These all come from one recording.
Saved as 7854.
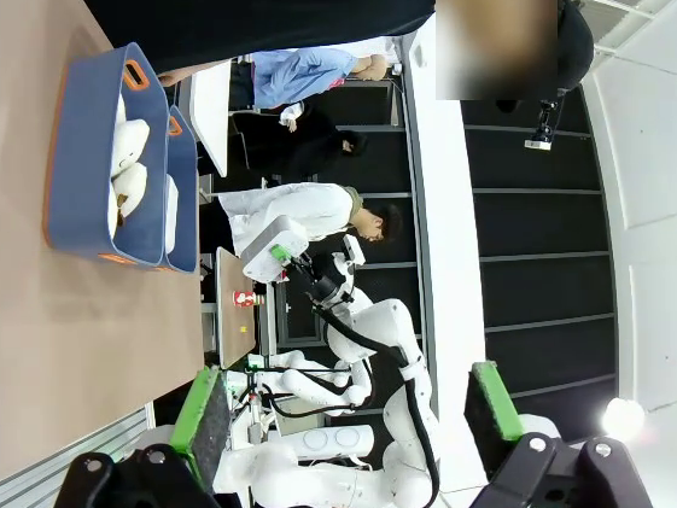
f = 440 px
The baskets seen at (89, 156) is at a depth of 0.43 m.
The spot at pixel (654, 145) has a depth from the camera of 3.07 m.
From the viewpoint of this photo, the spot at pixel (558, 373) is 3.96 m away.
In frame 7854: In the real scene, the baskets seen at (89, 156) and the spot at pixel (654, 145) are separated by 4.14 m, point to point.
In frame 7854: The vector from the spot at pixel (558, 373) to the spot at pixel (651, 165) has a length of 2.24 m.
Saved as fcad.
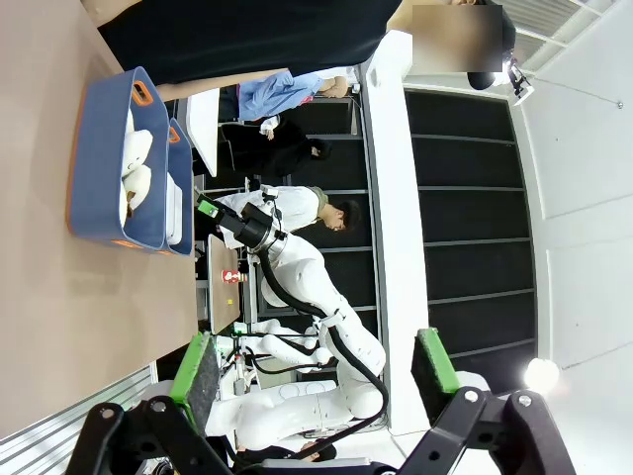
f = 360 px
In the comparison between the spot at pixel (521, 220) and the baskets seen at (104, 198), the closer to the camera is the baskets seen at (104, 198).
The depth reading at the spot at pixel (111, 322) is 0.54 m.
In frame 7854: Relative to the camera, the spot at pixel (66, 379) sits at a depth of 0.45 m.
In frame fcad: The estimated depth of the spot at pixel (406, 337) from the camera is 4.08 m.
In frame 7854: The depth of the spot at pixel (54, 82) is 0.43 m.
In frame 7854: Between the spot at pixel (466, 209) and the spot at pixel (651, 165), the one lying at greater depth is the spot at pixel (466, 209).
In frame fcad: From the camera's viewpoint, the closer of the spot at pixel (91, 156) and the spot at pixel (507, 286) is the spot at pixel (91, 156).
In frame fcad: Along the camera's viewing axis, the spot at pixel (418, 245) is 4.14 m out.
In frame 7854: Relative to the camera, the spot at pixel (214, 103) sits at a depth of 1.45 m.
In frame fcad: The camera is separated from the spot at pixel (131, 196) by 0.53 m.
